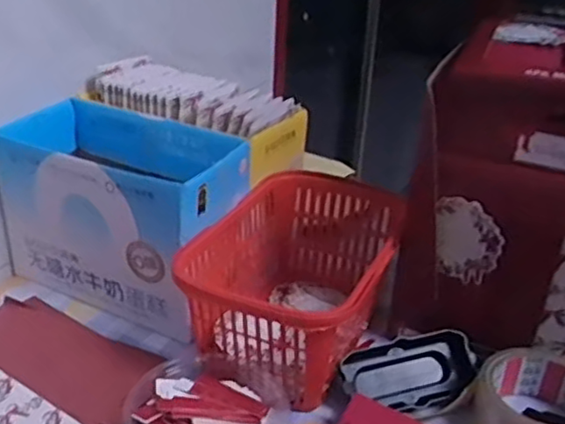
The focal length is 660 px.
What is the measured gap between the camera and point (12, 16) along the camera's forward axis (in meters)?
0.61

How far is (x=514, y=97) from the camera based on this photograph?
489 millimetres

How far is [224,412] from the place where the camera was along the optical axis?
477 mm

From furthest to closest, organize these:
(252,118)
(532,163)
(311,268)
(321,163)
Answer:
1. (321,163)
2. (311,268)
3. (252,118)
4. (532,163)

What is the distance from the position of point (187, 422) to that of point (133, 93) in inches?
13.86

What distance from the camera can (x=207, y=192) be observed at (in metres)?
0.55

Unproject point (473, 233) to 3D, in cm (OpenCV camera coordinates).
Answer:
(15.0, 1.7, 52.9)

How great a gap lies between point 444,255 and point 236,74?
29.58 inches

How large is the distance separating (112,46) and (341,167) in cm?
49.2

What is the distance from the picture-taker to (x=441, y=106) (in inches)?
20.12

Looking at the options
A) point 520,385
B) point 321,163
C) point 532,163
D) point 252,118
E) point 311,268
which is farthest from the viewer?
point 321,163

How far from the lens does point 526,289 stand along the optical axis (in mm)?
531

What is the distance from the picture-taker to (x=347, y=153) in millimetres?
2448

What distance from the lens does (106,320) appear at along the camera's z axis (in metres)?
0.63

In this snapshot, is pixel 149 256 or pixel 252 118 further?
pixel 252 118

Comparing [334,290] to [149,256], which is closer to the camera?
[149,256]

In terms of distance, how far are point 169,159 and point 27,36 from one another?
7.11 inches

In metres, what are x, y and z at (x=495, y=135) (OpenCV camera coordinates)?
(0.161, -0.058, 0.509)

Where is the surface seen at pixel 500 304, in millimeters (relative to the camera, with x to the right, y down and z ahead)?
(175, 74, 542)

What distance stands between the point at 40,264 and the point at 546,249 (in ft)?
1.52

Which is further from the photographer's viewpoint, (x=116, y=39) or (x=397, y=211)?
(x=116, y=39)

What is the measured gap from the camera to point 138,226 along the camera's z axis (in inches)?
21.93

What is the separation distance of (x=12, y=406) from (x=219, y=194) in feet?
0.76
